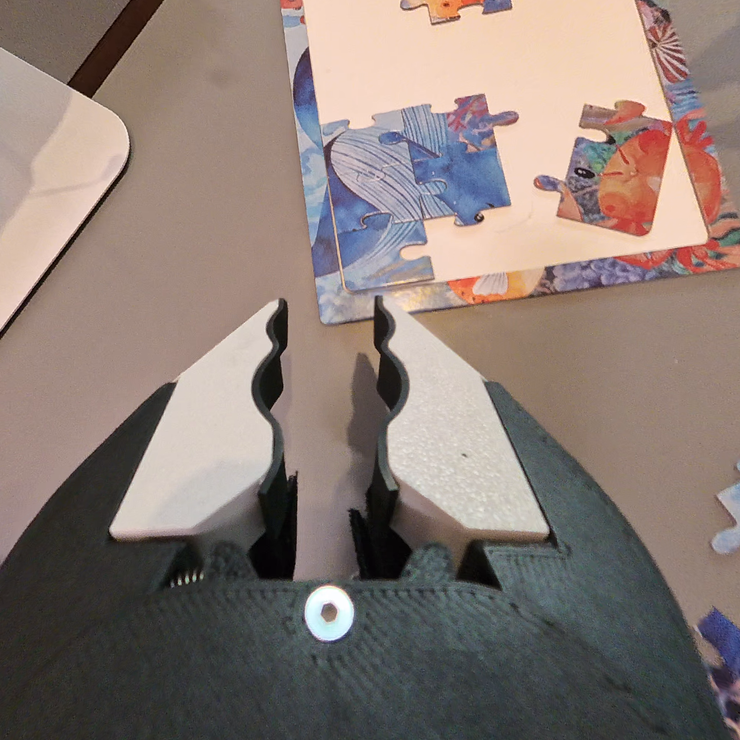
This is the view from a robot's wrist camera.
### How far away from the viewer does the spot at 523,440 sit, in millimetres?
83mm

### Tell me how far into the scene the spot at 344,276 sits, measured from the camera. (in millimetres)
205mm

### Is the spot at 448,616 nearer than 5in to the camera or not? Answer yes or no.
yes

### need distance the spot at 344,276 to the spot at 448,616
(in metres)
0.174m

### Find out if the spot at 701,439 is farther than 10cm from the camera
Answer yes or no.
yes

